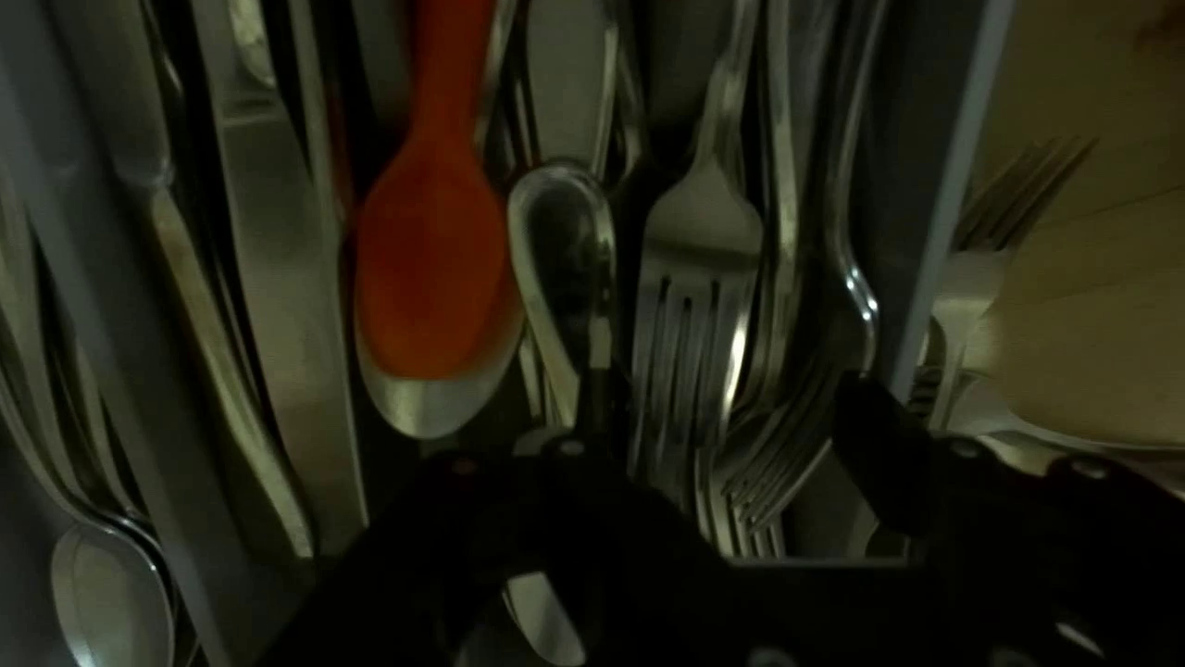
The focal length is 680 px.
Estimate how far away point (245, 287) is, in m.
0.15
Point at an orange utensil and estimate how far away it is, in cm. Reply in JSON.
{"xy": [433, 279], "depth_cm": 15.3}
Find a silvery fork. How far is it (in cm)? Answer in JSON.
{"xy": [701, 242], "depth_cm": 16.4}
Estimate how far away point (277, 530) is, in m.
0.19
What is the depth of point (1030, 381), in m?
0.24
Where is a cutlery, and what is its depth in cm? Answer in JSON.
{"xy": [281, 230], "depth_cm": 14.6}
